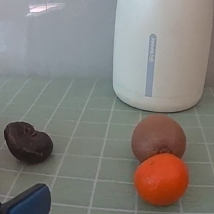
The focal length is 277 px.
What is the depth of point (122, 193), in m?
0.23
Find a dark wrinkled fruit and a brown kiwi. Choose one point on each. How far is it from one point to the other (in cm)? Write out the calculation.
Dark wrinkled fruit: pixel (28, 147), depth ≈ 23.4 cm
Brown kiwi: pixel (159, 142), depth ≈ 22.9 cm
Gap across the image ≈ 11.6 cm
Depth gap = 23.4 - 22.9 = 0.5 cm
Total distance = √(gap across the image² + depth gap²) = √(11.6² + 0.5²) = 11.6 cm
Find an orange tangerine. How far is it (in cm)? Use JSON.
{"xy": [161, 180], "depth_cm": 19.6}
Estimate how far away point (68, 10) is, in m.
0.41
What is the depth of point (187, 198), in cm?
22.3
